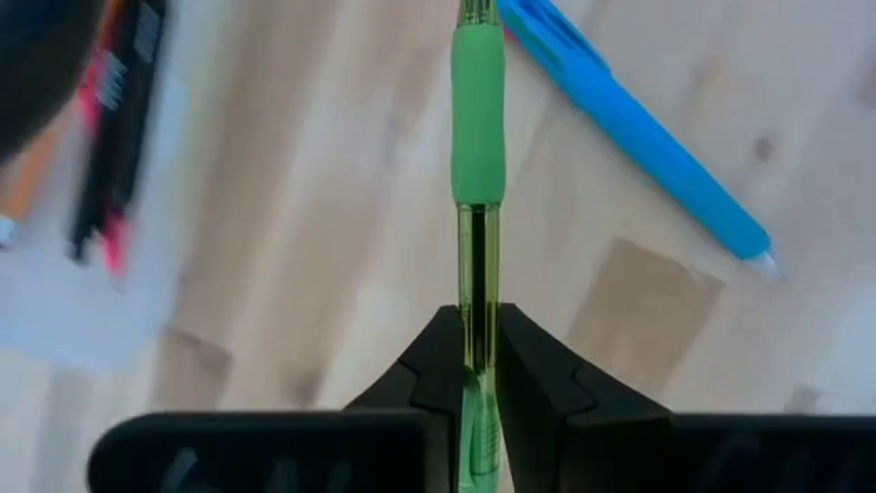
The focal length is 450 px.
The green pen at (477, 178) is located 4.0 centimetres from the end effector's fingertips.
